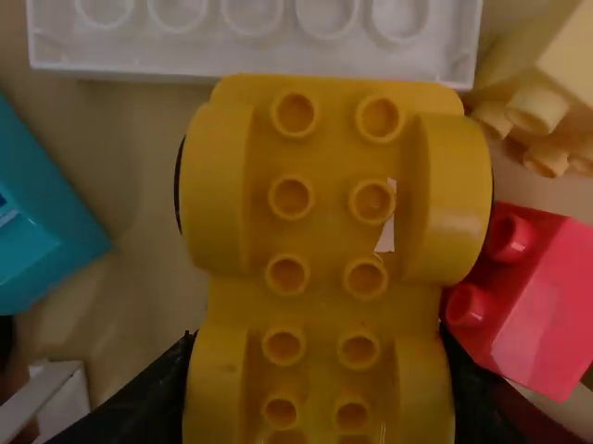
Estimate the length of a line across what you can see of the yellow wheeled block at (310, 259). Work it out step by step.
Real span ≈ 5.3 cm
Endpoints: (192, 259), (476, 259)
Span in the image = 476 − 192 = 284 px
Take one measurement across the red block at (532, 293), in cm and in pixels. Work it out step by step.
Real span ≈ 3.4 cm
Endpoints: (496, 372), (568, 217)
Span in the image = √((568 − 496)² + (372 − 217)²) = 171 px
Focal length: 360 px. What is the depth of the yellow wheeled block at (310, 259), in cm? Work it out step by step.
Distance = focal length × real span / span in the image = 360 × 5.3 / 284 = 6.7 cm
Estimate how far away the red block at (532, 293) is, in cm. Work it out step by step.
Distance = focal length × real span / span in the image = 360 × 3.4 / 171 = 7.2 cm
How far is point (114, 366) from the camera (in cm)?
10.7
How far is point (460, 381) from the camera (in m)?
0.07
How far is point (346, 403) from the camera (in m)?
0.07
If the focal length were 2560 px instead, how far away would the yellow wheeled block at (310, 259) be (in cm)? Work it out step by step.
Distance = focal length × real span / span in the image = 2560 × 5.3 / 284 = 47.8 cm
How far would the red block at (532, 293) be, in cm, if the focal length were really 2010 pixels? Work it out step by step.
Distance = focal length × real span / span in the image = 2010 × 3.4 / 171 = 40.0 cm
